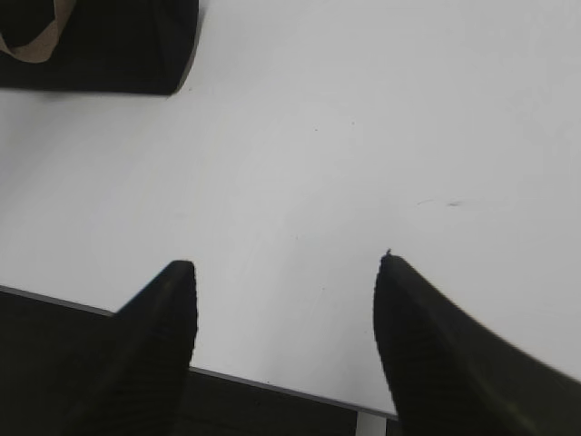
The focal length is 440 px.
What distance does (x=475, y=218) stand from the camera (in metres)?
0.284

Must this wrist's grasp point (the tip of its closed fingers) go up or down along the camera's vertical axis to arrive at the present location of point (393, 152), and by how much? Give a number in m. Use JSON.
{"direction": "up", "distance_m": 0.060}

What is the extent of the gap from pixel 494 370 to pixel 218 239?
0.221 m

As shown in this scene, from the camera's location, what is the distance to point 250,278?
0.869ft

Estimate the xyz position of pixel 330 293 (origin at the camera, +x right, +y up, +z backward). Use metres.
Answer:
(0.022, -0.053, -0.258)

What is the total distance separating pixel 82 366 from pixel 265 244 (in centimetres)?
20.4

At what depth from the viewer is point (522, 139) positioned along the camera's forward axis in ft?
1.041

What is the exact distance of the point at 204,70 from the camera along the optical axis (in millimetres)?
349

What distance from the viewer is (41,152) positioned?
1.116 ft

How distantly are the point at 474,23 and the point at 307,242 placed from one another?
0.818 feet

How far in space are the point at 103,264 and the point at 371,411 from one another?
18.4 cm

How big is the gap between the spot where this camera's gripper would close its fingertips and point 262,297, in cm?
14.3

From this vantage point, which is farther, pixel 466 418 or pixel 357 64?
pixel 357 64

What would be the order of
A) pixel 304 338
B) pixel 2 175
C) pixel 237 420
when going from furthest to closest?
1. pixel 237 420
2. pixel 2 175
3. pixel 304 338

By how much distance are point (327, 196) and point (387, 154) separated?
0.179 feet

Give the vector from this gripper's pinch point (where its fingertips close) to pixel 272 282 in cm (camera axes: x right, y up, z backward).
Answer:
(-1.1, -2.2, -14.2)

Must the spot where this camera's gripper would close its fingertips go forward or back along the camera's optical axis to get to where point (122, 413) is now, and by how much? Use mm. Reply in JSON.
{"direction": "back", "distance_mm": 53}

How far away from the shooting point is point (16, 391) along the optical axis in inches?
2.55

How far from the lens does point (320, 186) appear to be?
0.969ft

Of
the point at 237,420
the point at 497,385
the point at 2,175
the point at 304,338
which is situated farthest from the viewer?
the point at 237,420

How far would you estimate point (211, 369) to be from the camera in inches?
9.70

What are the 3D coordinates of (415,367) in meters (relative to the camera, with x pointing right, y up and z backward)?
(0.025, -0.034, -0.092)

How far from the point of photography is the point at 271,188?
0.295m

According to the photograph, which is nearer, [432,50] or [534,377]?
[534,377]

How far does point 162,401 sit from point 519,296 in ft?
0.753

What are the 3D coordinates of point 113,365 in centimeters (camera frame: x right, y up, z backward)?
(-2.9, -2.6, -7.2)
